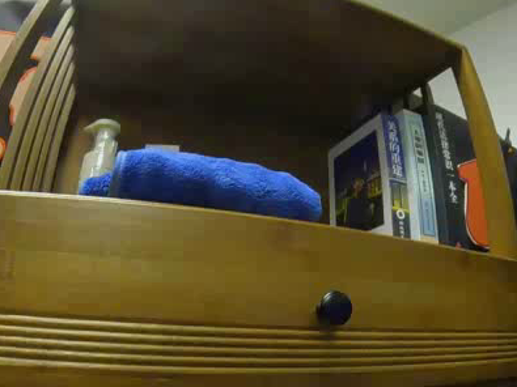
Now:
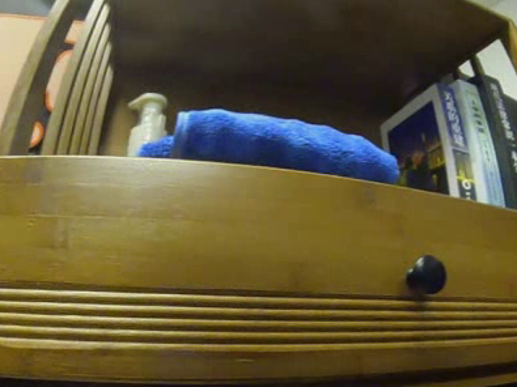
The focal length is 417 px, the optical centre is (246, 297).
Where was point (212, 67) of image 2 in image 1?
[169, 90]
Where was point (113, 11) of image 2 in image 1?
[77, 32]
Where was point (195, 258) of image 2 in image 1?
[123, 290]
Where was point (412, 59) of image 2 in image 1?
[362, 87]
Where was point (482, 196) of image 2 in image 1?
[415, 226]
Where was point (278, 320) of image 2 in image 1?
[193, 346]
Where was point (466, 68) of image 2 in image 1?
[416, 96]
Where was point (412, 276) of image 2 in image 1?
[321, 309]
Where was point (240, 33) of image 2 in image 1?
[197, 59]
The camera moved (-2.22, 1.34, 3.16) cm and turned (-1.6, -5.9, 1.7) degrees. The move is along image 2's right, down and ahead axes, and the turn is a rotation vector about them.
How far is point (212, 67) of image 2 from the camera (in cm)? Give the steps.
Same point in image 1: (169, 90)
Lens distortion: too large to triangulate
Estimated depth ~ 55.0 cm
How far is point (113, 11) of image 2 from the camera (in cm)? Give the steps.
Same point in image 1: (77, 32)
Lens distortion: too large to triangulate
Estimated depth ~ 40.6 cm
